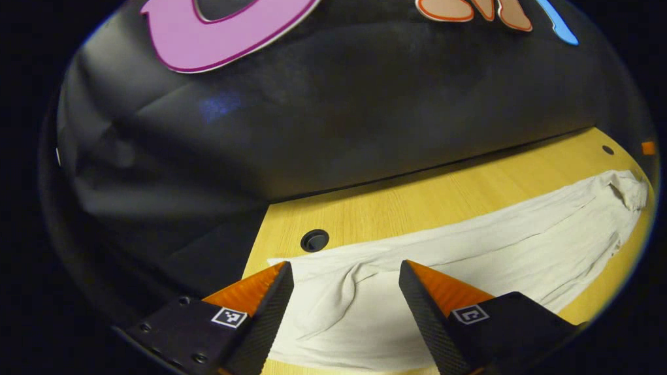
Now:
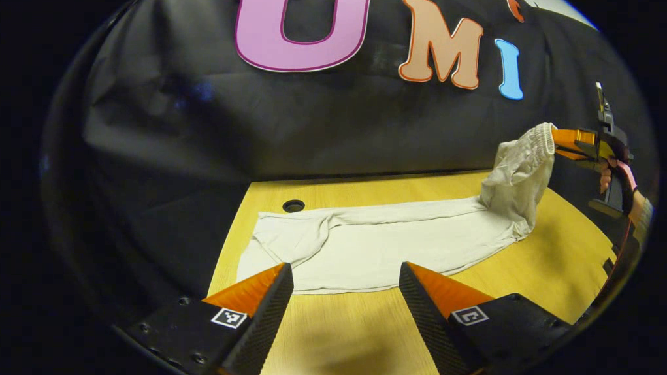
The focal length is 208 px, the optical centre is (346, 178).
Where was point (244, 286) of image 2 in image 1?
on the gripper
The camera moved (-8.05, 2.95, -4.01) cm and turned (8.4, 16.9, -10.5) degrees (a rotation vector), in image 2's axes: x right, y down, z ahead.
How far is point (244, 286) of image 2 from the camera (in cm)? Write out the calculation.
Same point in image 1: it moves with the camera, so can't triangulate
Estimated depth ≈ 10.1 cm
